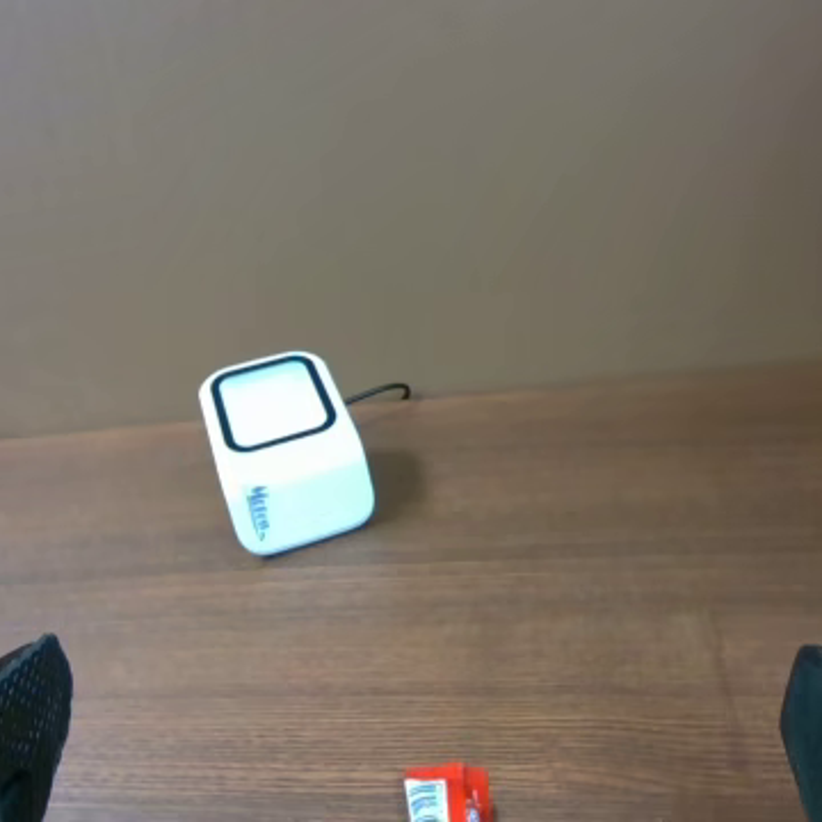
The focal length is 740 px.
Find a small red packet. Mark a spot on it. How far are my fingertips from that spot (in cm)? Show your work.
Where the fingertips would meet: at (424, 681), depth ~ 9.5 cm
Small red packet: at (446, 788), depth ~ 28.6 cm
Forward = object depth - fingertip depth = 28.6 - 9.5 = 19.1 cm
Right of the fingertips ~ 0.8 cm
Down from the fingertips ~ 11.2 cm
Total distance = sqrt(forward**2 + right**2 + down**2) = sqrt(19.1**2 + 0.8**2 + 11.2**2) = 22.2 cm
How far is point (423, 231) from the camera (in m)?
0.583
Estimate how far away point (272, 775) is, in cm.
31.2
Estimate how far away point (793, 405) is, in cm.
53.1
